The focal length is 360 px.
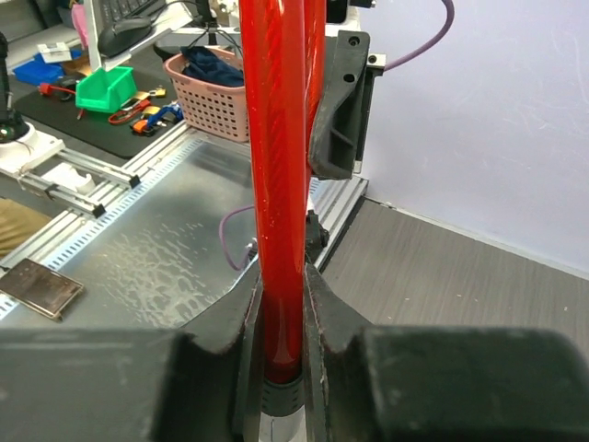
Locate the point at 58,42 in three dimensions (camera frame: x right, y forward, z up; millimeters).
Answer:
(-2017, 3119, 1590)

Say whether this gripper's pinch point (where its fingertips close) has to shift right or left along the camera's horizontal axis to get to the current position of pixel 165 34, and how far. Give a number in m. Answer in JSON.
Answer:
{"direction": "left", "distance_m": 0.208}

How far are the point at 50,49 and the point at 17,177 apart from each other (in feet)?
9.511

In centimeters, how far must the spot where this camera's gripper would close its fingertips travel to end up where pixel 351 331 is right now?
7.4

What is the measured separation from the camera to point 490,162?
0.732 meters

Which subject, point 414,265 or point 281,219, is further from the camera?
point 414,265

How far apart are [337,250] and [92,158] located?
682 millimetres

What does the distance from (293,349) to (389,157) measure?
0.791m

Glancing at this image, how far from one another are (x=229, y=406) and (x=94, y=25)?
32.84 inches

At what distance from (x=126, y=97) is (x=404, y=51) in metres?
0.913

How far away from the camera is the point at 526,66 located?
1.957 feet

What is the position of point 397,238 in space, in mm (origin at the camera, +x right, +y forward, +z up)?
(238, 802, -28)

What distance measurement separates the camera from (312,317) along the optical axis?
0.088m

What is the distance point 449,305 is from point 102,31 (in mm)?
805

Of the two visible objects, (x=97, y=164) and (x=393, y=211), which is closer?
(x=393, y=211)

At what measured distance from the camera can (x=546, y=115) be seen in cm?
62.8

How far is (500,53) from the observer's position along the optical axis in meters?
0.603

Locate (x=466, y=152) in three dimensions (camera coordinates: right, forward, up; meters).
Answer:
(0.366, 0.745, 0.151)

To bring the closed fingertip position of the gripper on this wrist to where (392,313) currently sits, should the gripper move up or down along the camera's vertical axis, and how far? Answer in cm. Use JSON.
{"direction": "down", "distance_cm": 14.8}

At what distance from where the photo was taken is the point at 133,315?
668 millimetres

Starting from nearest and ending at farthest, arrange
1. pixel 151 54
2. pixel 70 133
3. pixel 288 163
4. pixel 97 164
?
pixel 288 163 < pixel 97 164 < pixel 70 133 < pixel 151 54

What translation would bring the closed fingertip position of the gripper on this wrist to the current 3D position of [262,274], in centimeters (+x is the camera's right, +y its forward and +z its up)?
(-0.6, -4.3, 0.3)

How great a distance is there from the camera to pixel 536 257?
775 millimetres

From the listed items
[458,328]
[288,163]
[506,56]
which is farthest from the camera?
[506,56]

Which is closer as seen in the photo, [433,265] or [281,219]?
[281,219]

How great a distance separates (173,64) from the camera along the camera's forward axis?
0.977 meters

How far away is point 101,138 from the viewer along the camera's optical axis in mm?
1058
